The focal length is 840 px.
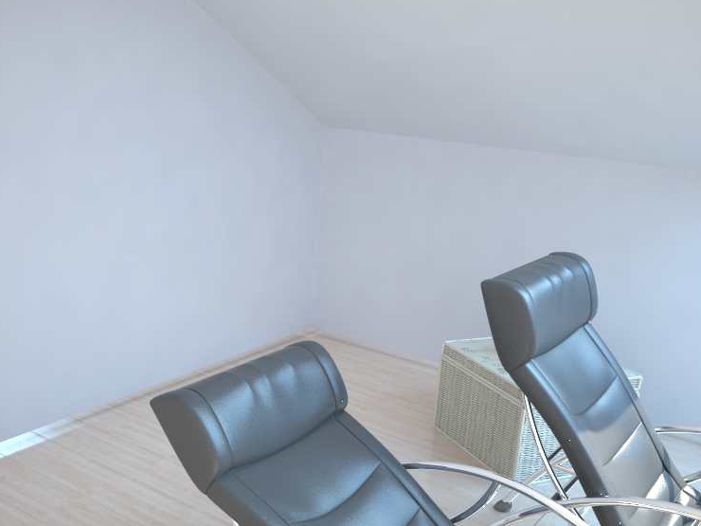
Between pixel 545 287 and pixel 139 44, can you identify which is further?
pixel 139 44

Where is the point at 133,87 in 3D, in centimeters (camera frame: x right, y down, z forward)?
(-113, -91, 433)

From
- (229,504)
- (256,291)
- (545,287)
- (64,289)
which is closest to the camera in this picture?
(229,504)

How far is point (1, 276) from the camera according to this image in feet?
12.7

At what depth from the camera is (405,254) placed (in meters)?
5.64

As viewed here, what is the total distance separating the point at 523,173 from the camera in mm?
5110

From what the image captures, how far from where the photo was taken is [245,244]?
5352mm

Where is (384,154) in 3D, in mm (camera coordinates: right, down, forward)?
(222, -723, 5617)

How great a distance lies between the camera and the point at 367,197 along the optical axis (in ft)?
18.8

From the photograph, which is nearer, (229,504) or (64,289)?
(229,504)

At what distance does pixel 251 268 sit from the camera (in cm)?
545

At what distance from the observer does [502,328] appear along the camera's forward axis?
2.93 metres

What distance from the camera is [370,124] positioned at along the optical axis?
5.51 m

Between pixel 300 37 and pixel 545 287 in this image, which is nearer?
pixel 545 287

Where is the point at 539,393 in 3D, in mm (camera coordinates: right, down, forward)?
(651, 451, 2912)

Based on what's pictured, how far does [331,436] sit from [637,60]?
83.6 inches

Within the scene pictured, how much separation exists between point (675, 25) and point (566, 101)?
37.8 inches

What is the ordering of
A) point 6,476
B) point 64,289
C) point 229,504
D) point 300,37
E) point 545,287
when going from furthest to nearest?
point 300,37 → point 64,289 → point 6,476 → point 545,287 → point 229,504

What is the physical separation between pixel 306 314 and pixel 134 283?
69.1 inches

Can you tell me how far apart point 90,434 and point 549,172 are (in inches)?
118

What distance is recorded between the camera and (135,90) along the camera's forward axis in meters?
4.35

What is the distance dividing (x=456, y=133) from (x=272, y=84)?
3.88 feet

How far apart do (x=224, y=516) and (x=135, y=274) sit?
1.55m
